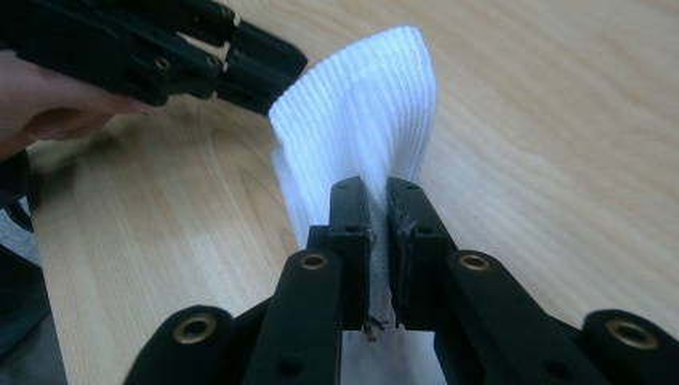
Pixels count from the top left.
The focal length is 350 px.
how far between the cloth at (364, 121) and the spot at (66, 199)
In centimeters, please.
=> 21.7 centimeters
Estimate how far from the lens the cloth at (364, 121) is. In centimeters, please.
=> 10.8 centimeters
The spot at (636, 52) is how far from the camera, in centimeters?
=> 20.4 centimeters
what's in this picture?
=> Two black grippers at a white ribbed fabric item above a pale wood-grain tabletop, with a hand at the left edge.
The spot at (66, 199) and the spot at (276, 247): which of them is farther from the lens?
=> the spot at (66, 199)
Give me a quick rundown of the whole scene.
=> A black gripper is pinching a white ribbed piece of fabric over a light wood-grain surface. A second black gripper comes in from the upper left, next to the fabric's edge. Part of a person's hand shows at the left side.
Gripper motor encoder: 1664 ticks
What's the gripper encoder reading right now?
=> The gripper encoder reads 1664 ticks.
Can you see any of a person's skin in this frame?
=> Yes, part of a hand is visible at the left edge.
